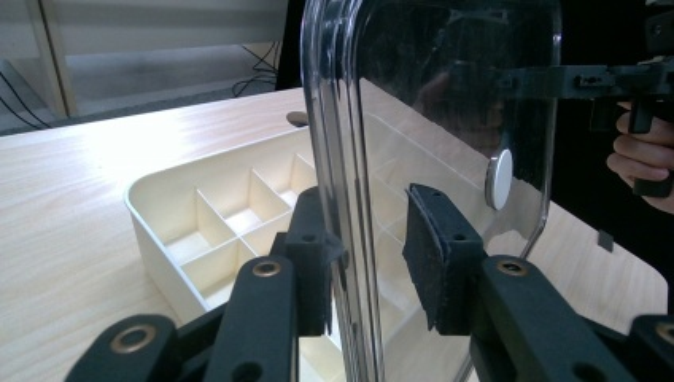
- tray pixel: (150, 207)
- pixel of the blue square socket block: Blue square socket block not visible.
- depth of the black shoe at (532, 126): No black shoe visible.
